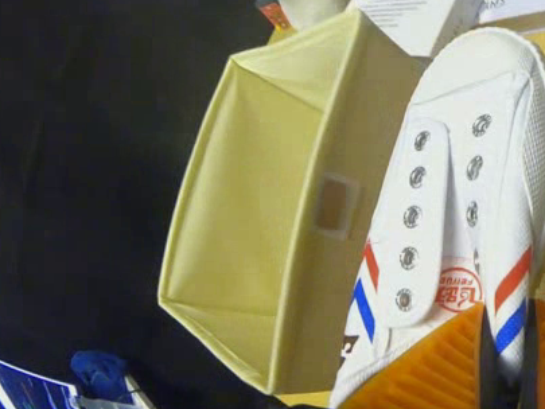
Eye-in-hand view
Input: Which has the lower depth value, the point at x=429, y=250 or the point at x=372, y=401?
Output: point at x=372, y=401
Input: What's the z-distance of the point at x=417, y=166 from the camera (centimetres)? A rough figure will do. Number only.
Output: 15
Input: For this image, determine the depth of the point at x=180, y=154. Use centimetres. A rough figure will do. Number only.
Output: 115
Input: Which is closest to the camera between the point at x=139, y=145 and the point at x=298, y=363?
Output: point at x=298, y=363
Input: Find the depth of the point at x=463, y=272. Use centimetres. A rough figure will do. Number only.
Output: 13
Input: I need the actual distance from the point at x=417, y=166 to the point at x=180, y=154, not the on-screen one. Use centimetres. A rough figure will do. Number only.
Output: 105
